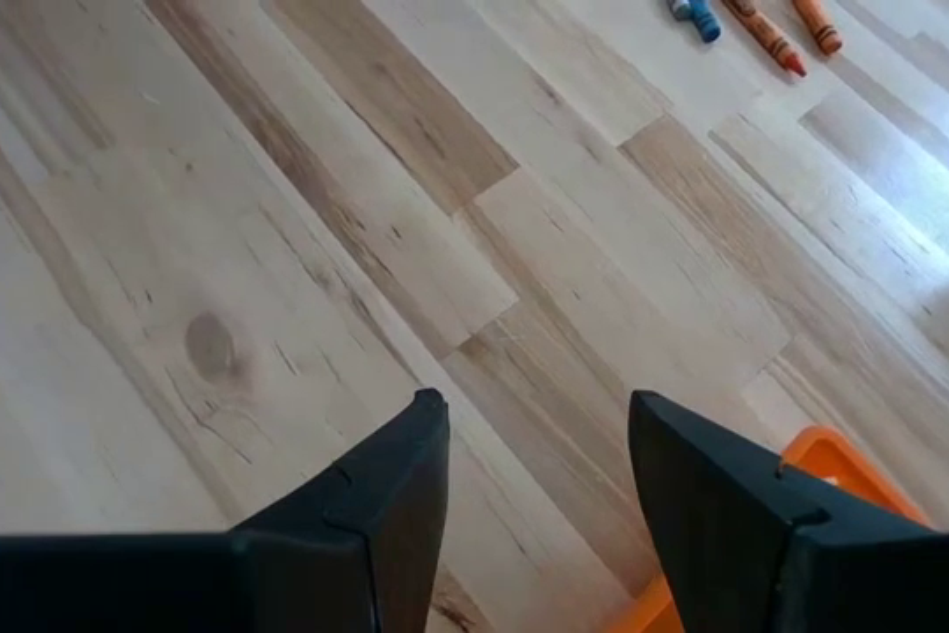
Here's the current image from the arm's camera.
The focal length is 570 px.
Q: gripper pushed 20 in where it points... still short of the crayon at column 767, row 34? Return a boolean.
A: False
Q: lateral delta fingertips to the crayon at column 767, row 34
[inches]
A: 5.3 right
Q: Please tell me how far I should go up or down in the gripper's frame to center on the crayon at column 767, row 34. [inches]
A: 3.6 up
